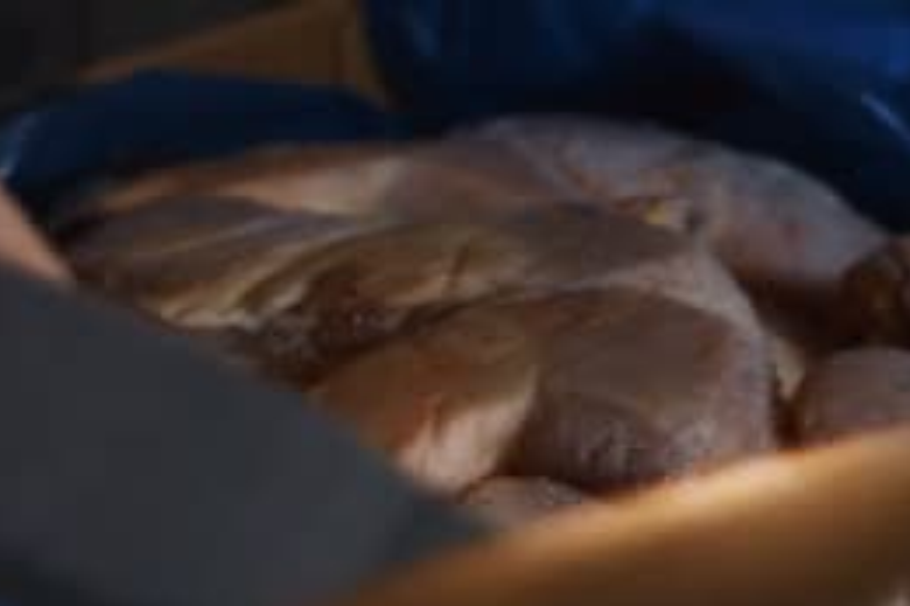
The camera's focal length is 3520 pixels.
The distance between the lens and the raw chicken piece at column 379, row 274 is 86.4 centimeters.
